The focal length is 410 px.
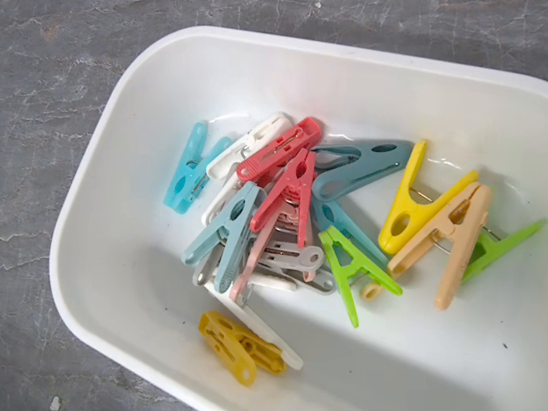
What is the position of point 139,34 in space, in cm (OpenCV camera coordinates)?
(-10.8, -12.7, 34.4)

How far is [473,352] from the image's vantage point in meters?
0.198

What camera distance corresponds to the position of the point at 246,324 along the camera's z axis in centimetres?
24.1

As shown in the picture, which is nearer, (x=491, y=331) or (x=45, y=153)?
(x=491, y=331)

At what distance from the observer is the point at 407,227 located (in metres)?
0.213

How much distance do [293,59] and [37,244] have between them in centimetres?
23.8

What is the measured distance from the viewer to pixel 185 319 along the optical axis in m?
0.253

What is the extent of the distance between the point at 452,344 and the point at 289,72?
0.154 metres

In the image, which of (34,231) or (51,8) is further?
(51,8)

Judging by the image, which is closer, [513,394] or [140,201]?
[513,394]

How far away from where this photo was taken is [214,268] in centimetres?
24.1

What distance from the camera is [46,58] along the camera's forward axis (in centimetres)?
37.6

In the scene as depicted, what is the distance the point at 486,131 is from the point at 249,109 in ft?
0.459

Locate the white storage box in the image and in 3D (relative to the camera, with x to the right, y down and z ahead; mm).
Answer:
(86, 185), at (-101, -10, 227)

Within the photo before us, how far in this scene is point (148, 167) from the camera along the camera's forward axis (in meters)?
0.259

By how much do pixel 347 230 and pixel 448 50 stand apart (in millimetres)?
120

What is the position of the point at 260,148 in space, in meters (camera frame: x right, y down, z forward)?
(-0.008, -0.031, 0.252)

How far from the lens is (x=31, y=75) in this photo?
1.234ft
